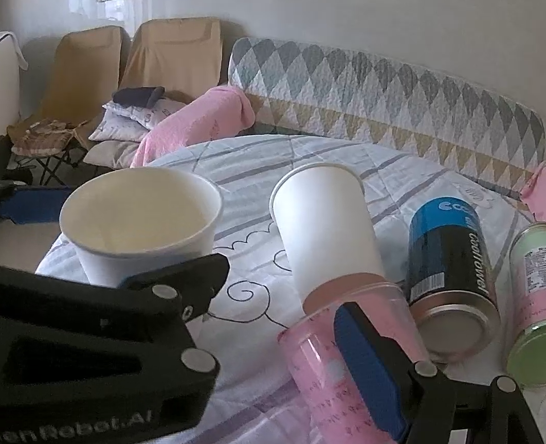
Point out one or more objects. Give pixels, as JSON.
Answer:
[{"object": "clear pink plastic cup", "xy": [339, 386]}]

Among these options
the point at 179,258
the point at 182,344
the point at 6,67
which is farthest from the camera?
the point at 6,67

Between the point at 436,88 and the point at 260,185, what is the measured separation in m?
1.231

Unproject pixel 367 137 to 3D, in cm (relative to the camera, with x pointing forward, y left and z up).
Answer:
(124.6, -40.0, 34.8)

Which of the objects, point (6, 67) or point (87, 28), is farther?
point (87, 28)

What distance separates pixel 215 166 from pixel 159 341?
290 mm

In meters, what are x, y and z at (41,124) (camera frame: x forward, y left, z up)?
(1.334, 1.241, 0.548)

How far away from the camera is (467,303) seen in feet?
0.468

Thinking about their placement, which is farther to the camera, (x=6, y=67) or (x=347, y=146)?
(x=6, y=67)

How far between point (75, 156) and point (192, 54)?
1060mm

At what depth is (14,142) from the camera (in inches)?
47.52

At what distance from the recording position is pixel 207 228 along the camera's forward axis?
0.117 meters

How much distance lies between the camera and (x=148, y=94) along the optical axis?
1209 mm

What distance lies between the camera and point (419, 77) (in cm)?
117.0

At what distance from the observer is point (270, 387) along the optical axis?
151 mm

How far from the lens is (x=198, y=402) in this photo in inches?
2.17

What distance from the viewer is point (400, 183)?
358 millimetres
